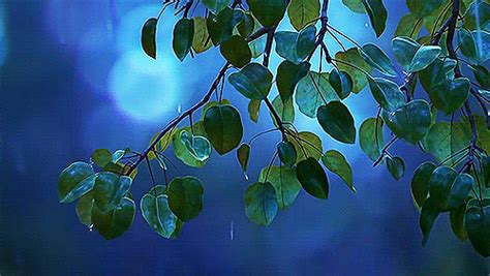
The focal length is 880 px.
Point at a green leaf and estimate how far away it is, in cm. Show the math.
Position in the image: (223, 127)
Opposite edges: (218, 105), (228, 151)
Size in pixels = √((228 - 218)² + (151 - 105)²) = 47 px
Real size ≈ 5.8 cm
Depth = focal length · real size / size in pixels = 880 · 5.8 / 47 = 108.6 cm
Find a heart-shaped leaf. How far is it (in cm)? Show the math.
Position in the image: (337, 122)
Opposite edges: (324, 105), (354, 142)
Size in pixels = √((354 - 324)² + (142 - 105)²) = 48 px
Real size ≈ 5.8 cm
Depth = focal length · real size / size in pixels = 880 · 5.8 / 48 = 106.3 cm
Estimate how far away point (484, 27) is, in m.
1.142
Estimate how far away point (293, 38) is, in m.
1.075
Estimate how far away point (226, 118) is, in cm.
109.9
